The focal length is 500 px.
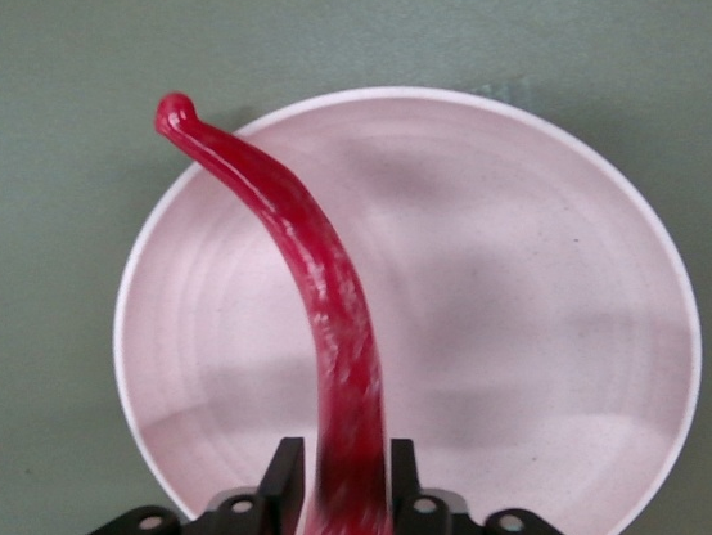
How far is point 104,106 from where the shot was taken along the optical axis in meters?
0.18

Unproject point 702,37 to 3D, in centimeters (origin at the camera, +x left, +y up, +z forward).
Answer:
(-10.8, 7.1, 15.1)

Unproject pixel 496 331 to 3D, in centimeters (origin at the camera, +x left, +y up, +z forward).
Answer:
(-5.1, -2.3, 17.8)

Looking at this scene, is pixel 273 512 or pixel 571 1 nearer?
pixel 273 512

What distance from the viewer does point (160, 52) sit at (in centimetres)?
17.0

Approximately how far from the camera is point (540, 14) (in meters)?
0.15

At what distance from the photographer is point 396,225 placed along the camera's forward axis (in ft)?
0.56

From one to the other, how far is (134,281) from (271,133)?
68 millimetres

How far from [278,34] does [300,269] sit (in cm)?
8.1

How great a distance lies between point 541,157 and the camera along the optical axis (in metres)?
0.15

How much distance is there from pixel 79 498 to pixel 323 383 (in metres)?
0.17

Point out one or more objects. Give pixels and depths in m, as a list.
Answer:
- plate (541,326): 0.175 m
- chili (334,299): 0.138 m

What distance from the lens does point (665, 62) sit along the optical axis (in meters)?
0.15

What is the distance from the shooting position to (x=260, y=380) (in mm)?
190

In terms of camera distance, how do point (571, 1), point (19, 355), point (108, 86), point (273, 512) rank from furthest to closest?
point (19, 355) → point (108, 86) → point (571, 1) → point (273, 512)

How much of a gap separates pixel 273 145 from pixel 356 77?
3.7cm

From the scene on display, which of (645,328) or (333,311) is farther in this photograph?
(645,328)

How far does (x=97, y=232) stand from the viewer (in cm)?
19.1
